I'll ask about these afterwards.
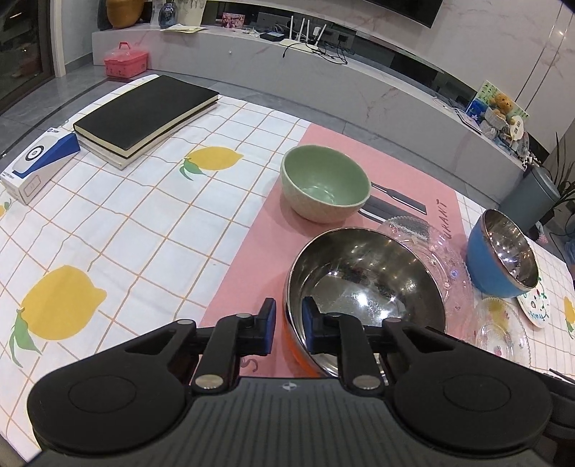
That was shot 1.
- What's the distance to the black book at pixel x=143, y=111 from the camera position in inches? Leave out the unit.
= 12.4
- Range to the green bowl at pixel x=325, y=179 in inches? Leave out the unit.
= 11.9
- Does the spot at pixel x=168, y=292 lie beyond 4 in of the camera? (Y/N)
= Y.
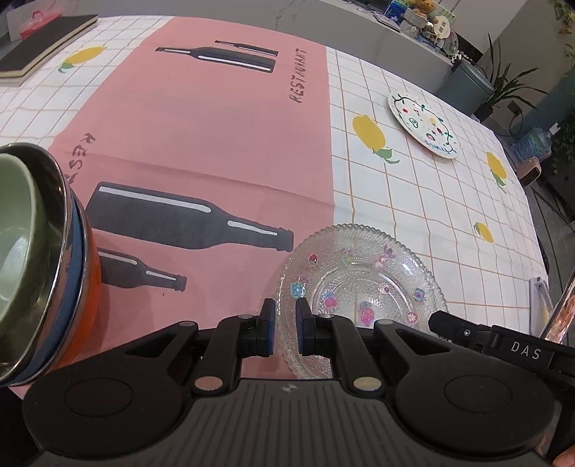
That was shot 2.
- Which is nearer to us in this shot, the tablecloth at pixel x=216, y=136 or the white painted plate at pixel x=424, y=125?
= tablecloth
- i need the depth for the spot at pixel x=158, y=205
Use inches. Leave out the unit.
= 7.7
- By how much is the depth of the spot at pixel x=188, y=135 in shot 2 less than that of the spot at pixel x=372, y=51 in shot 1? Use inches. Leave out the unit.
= 38.1
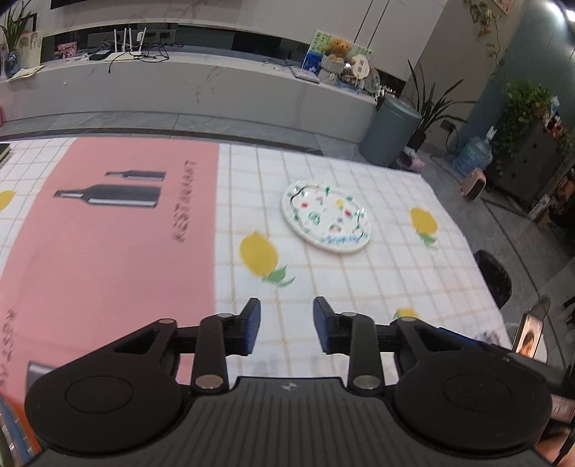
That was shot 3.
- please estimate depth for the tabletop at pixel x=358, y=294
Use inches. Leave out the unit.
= 13.1
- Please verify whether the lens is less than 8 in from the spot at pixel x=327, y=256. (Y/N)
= N.
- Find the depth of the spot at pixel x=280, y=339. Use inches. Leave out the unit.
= 10.4
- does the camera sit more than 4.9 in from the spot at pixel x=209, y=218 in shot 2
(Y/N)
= Y.
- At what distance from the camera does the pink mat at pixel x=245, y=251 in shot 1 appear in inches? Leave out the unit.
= 9.8
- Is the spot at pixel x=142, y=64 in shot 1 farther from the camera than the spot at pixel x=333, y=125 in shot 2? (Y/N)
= Y.
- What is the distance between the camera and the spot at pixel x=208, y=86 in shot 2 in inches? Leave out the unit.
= 10.7
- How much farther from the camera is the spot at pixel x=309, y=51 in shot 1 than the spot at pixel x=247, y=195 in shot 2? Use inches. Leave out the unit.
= 35.0
